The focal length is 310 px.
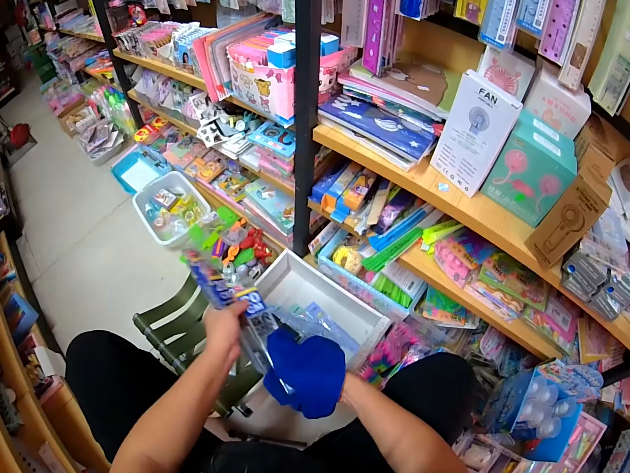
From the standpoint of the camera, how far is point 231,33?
0.522 meters

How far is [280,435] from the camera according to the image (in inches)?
30.00

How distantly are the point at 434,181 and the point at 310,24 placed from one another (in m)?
0.320

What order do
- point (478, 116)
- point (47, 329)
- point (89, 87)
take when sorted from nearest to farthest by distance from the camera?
1. point (478, 116)
2. point (47, 329)
3. point (89, 87)

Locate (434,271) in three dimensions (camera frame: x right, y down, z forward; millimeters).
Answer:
(261, 77, 644)

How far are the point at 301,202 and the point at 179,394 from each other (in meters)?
0.517

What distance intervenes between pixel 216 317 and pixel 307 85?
399 mm

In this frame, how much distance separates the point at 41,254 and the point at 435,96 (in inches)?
60.06

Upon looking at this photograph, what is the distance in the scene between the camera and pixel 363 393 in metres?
0.418

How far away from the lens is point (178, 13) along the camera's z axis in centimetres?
88.2

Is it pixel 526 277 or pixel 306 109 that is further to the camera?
pixel 526 277

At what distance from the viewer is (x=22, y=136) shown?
145.4 cm

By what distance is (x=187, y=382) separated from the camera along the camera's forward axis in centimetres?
36.3

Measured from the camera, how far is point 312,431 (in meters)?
0.779

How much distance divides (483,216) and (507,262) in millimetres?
220

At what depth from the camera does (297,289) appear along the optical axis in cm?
102.1

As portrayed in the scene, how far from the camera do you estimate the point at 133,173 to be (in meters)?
1.213

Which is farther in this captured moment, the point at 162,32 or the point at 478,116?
the point at 162,32

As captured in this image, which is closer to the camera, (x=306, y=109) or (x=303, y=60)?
(x=303, y=60)

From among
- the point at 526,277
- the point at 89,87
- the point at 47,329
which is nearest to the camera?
the point at 526,277

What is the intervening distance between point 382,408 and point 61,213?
1.499 m

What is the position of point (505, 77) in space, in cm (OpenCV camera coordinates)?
(34.4, -26.2, 42.0)

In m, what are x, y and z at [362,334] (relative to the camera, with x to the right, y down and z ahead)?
(0.153, 0.304, 0.940)
